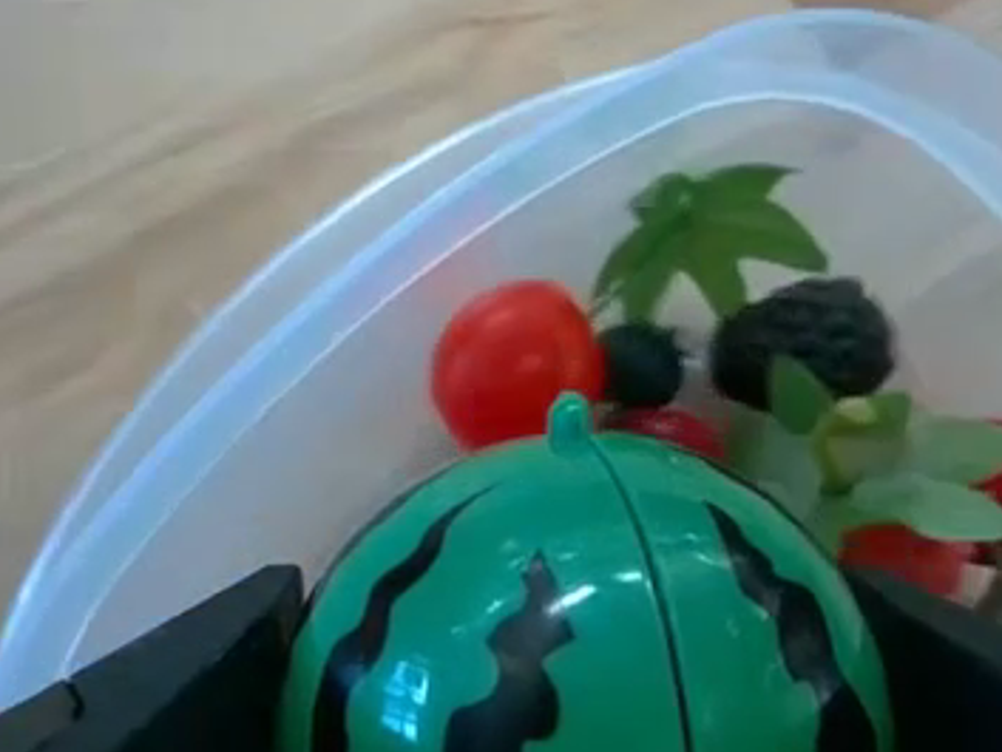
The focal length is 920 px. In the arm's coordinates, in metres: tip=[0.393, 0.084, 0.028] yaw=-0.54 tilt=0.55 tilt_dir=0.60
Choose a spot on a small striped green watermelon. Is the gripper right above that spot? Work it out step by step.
Small striped green watermelon: at (588, 730)
Going straight down, the gripper lands at: (589, 615)
Offset right in the picture ≈ -0.013 m
Offset up in the picture ≈ -0.008 m
Picture right, in the arm's axes = (cos(yaw), sin(yaw)) = (cos(-0.54), sin(-0.54)) = (0.858, -0.514)
Picture up, in the arm's axes = (-sin(yaw), cos(yaw)) = (0.514, 0.858)
Move = offset right × picture right + offset up × picture up = -0.013 × (0.858, -0.514) + (-0.008) × (0.514, 0.858) = (-0.015, 0.000) m
Goal = tip + move = (0.393, 0.084) + (-0.015, 0.000) = (0.378, 0.084) m
Distance to move = √((-0.015)² + 0.000²) = 0.015 m
Lined up (within 0.02 m)? 0.015 < 0.02, so yes
